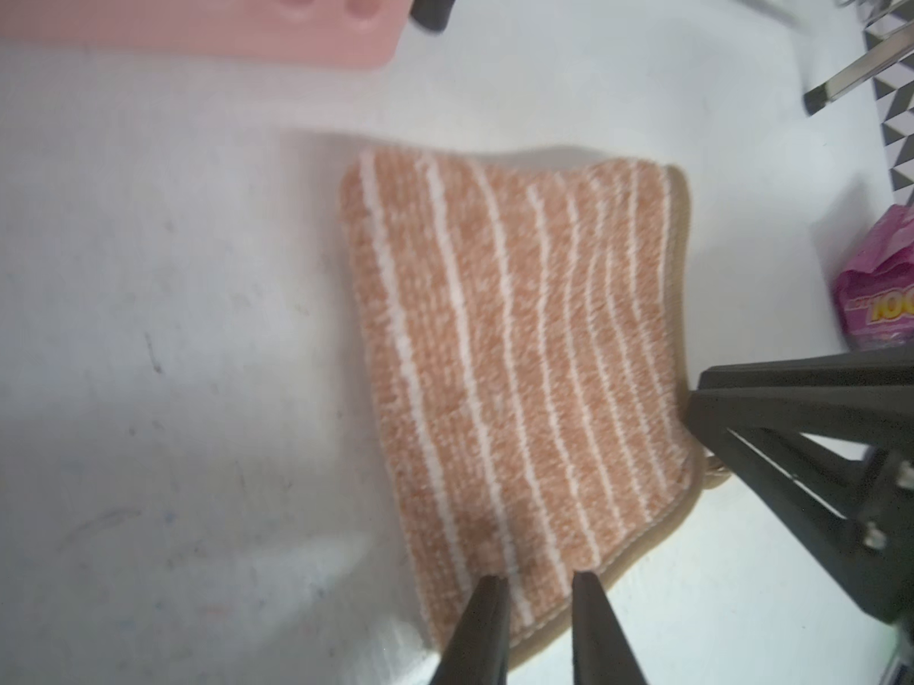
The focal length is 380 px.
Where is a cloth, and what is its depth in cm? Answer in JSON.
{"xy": [513, 355], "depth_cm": 11.4}
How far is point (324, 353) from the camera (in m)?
0.102
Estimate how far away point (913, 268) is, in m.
0.253
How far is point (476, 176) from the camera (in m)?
0.101
